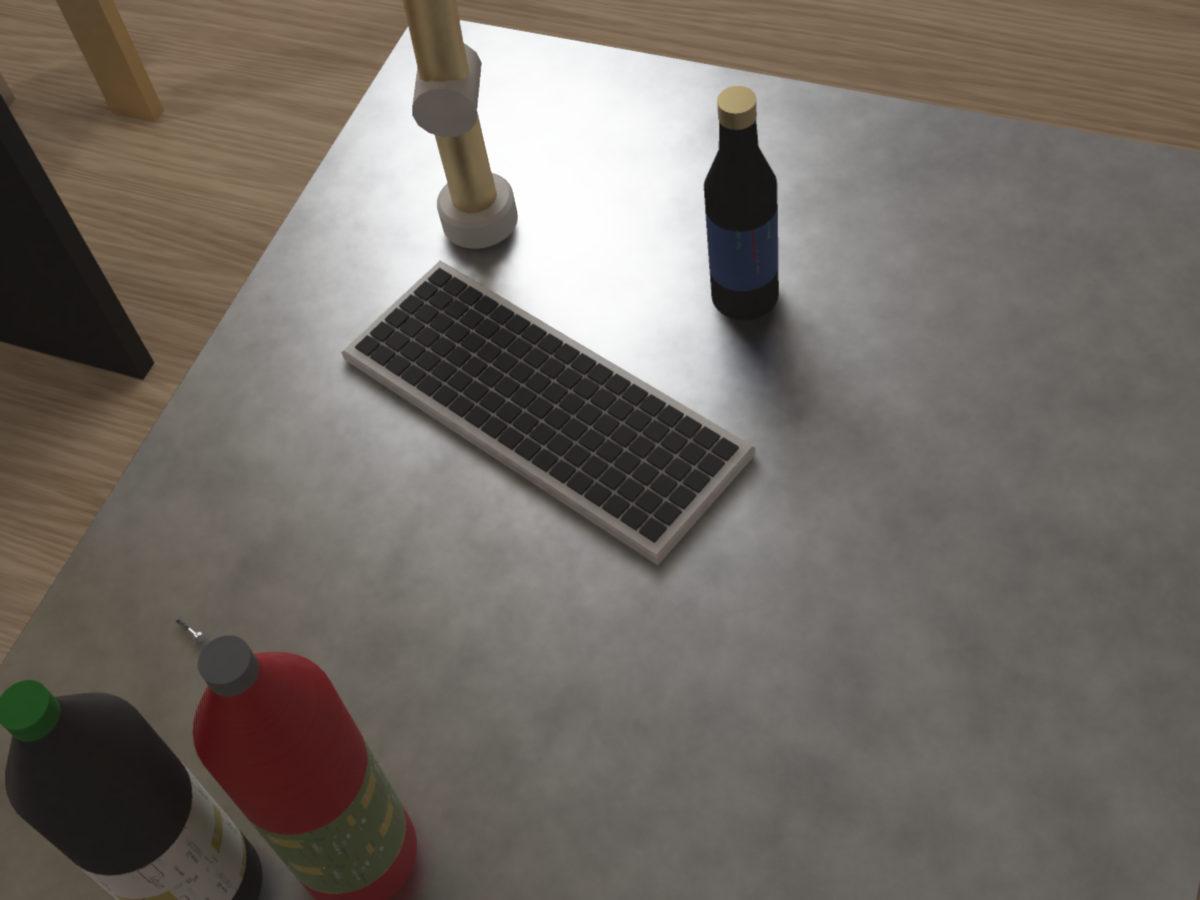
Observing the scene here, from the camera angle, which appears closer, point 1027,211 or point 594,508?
point 594,508

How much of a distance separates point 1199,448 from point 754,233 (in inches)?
15.53

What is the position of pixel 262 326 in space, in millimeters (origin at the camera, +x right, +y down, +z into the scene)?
(-309, -113, 1390)

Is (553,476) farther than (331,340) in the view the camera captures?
No

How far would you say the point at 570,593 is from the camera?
3.936 feet

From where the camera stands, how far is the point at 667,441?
125.0 cm

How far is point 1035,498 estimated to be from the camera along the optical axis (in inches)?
47.37

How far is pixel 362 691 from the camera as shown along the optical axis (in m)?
1.17

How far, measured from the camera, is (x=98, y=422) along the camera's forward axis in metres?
2.38

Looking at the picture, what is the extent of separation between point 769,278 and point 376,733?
1.646ft

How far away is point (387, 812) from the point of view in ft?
3.33

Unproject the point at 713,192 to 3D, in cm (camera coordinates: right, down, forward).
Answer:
(9.1, -20.7, 122.3)

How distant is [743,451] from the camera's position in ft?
4.07

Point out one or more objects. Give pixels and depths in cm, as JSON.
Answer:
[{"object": "bottle", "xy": [741, 213], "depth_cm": 122.2}]

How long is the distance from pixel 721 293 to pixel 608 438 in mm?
169

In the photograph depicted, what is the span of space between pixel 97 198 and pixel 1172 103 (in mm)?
1838

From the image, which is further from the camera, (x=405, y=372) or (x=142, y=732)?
(x=405, y=372)

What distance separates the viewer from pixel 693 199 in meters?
1.42
